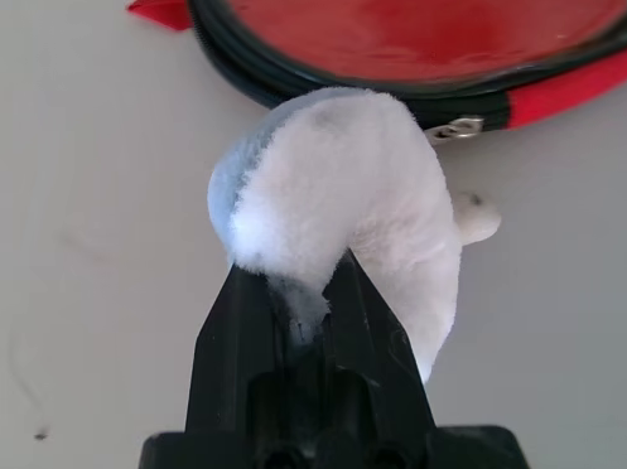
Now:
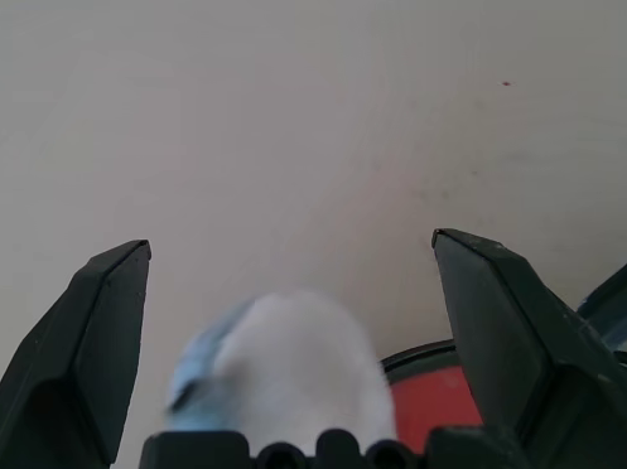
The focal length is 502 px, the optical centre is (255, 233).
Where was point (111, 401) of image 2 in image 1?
on the gripper
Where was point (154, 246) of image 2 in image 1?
out of view
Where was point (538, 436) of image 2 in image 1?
on the gripper
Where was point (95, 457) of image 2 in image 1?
on the gripper
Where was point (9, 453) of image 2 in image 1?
on the gripper
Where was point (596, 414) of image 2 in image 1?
on the gripper
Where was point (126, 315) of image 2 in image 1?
on the gripper
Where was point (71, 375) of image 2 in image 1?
on the gripper
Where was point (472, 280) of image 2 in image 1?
on the gripper
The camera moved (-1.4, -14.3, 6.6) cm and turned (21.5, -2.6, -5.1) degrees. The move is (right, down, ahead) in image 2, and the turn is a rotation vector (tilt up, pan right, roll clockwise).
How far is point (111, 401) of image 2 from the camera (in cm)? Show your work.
In image 1: it moves with the camera, so can't triangulate
Estimated depth ≈ 9.4 cm
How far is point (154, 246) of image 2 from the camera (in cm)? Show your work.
In image 1: out of view, so can't triangulate
Estimated depth ≈ 32.9 cm
